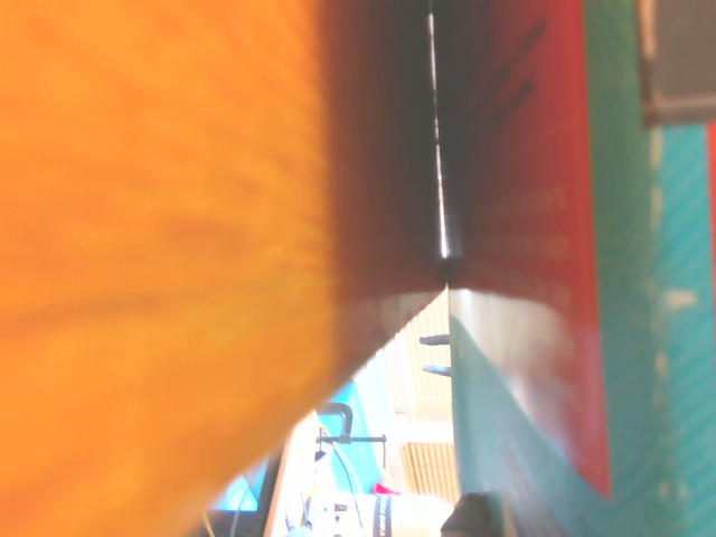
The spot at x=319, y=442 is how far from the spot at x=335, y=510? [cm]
15 cm

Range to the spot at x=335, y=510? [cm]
149 cm

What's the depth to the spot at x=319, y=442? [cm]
152 cm

